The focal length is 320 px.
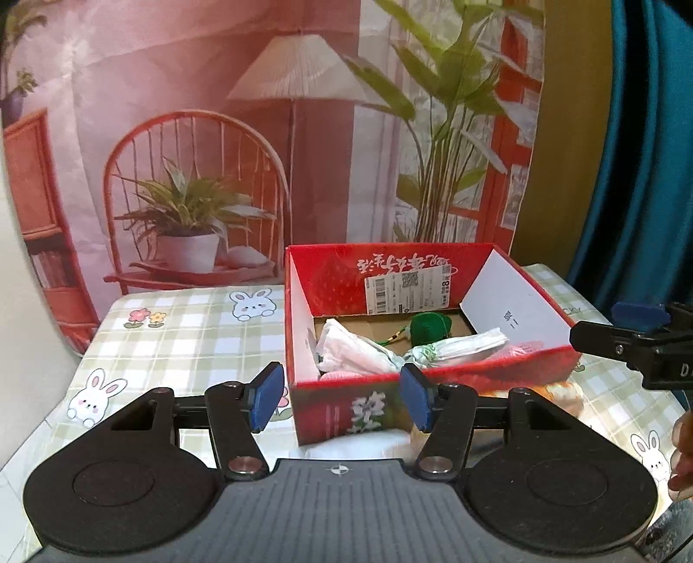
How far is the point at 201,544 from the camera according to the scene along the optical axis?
0.04 m

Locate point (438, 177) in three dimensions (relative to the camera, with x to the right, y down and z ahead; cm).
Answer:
(18.0, -21.7, 57.2)

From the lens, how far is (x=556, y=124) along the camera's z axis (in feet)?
1.67

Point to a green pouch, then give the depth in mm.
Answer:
(431, 327), 423 mm

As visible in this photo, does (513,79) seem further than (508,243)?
No

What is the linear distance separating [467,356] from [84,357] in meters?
0.53

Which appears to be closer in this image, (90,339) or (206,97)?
(206,97)

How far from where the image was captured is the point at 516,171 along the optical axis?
56.8 centimetres

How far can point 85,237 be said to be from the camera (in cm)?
56.0

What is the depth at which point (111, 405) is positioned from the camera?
0.997 feet

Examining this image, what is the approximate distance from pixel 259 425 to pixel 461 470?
62mm

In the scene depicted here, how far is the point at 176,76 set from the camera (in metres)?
0.42

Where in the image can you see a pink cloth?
(524,349)

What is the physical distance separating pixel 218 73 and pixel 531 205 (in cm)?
68.9

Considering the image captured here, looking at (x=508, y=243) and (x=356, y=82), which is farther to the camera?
(x=508, y=243)

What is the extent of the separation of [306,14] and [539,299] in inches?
21.81

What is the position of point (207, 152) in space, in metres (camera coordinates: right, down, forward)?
(-0.244, -0.250, 0.509)

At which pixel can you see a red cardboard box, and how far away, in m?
(338, 277), 0.426 m

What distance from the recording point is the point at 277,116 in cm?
48.9

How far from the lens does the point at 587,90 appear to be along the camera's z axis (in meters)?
0.46

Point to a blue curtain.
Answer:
(641, 173)
